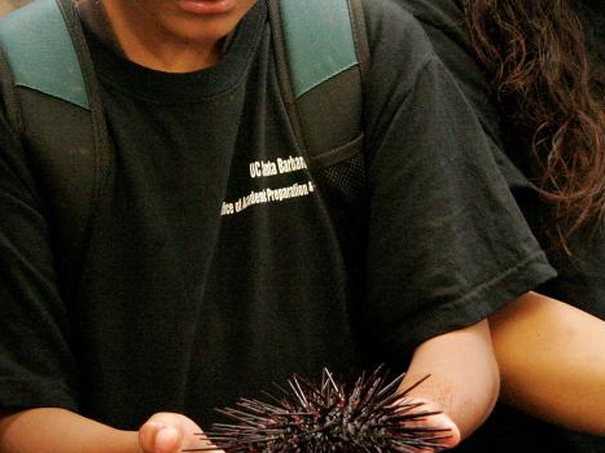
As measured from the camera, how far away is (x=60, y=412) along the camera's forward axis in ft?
4.38

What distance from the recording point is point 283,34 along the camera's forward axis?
4.68 ft

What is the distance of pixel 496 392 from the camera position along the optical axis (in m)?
1.43

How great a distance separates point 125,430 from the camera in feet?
4.51

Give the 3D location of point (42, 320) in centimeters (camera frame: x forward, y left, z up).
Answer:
(134, 22, -8)

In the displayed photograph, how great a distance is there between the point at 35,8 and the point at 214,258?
0.90ft

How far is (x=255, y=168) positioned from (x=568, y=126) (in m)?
0.34

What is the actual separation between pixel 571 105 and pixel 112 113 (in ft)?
1.58

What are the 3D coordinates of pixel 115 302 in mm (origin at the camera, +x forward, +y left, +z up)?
(1383, 163, -66)

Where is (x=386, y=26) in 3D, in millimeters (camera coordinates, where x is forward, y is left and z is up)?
(1441, -77, 184)

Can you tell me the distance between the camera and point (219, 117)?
54.4 inches

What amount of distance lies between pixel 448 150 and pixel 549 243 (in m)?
0.18

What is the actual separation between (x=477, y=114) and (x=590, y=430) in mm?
318

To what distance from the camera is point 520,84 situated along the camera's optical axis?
1556 millimetres

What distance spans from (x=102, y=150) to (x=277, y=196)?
165 mm

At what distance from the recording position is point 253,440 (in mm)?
1130

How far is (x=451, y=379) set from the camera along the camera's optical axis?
4.45 feet

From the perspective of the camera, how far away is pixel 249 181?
140cm
